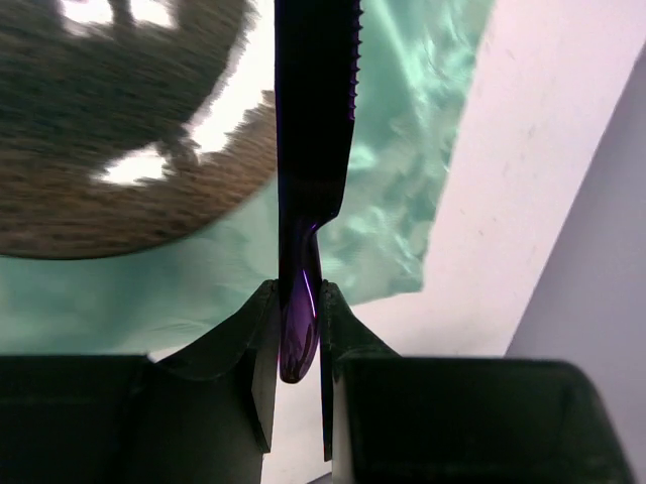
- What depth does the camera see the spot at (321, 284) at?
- Depth: 13.7 centimeters.
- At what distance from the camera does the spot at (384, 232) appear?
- It's roughly 32.2 centimeters from the lens.
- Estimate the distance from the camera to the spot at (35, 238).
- Around 17.3 centimeters.
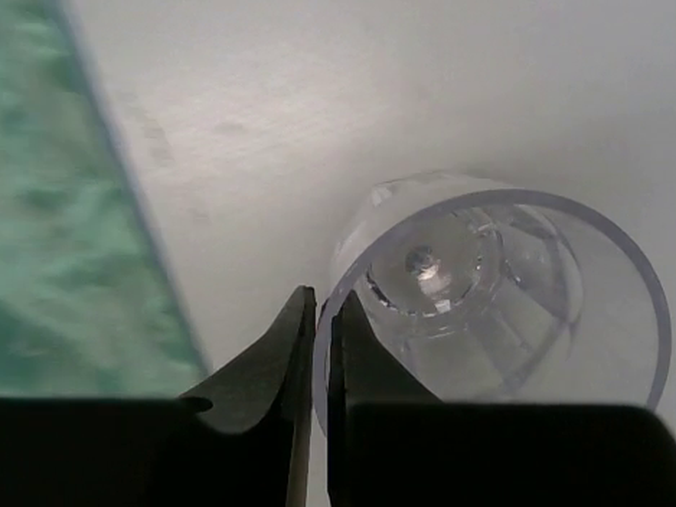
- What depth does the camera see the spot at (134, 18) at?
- Depth: 23.9 centimeters.
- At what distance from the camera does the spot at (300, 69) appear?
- It's roughly 24.2 centimeters from the lens.
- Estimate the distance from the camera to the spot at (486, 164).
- Around 24.7 centimeters.
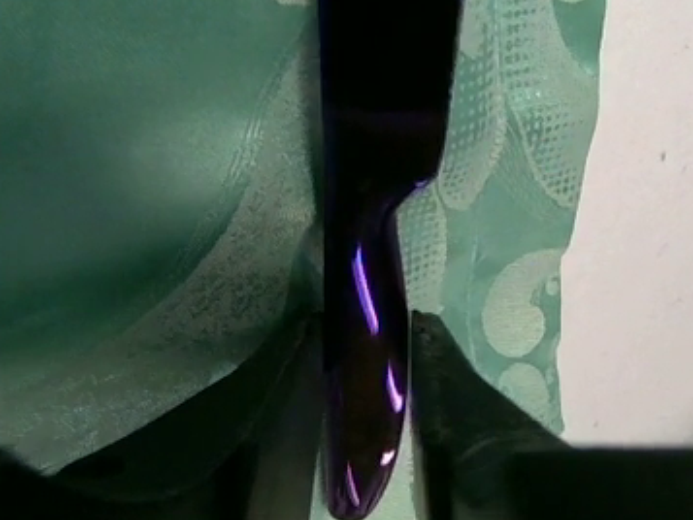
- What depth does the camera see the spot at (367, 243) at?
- Depth: 13.3 centimeters.
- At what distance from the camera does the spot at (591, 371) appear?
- It's roughly 25.0 centimeters from the lens.
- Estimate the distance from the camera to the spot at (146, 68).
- Around 9.8 centimeters.
